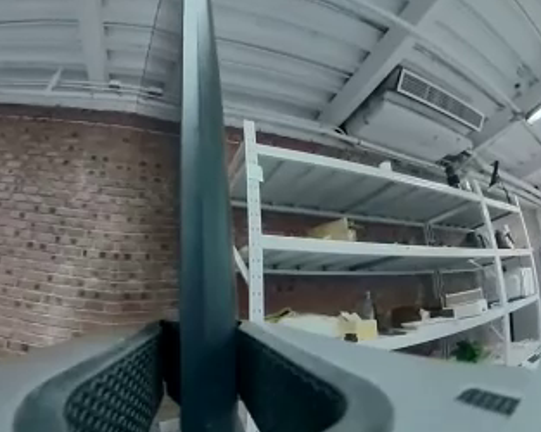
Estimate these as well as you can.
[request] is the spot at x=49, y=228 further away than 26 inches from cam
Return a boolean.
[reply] true
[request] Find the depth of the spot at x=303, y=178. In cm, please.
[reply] 144 centimetres
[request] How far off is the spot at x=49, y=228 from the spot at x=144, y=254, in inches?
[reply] 24 inches
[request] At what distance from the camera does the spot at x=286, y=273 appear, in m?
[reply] 1.71 metres
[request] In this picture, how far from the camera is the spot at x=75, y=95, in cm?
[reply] 135 centimetres
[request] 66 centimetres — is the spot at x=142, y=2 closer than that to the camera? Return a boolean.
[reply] false
